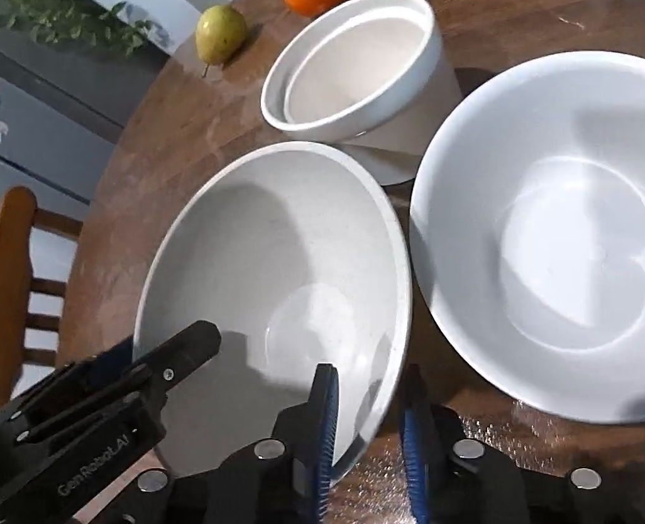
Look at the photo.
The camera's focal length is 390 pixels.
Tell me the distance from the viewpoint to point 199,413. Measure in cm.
Roughly 16.4 centimeters from the viewpoint.
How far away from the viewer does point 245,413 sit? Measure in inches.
Around 6.6 inches.
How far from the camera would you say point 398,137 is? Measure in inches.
About 5.7 inches.
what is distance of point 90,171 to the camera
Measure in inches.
Maybe 45.3 inches.
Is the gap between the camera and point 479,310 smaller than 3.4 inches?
No
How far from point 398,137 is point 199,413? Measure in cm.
Best guess: 14.8 centimeters.
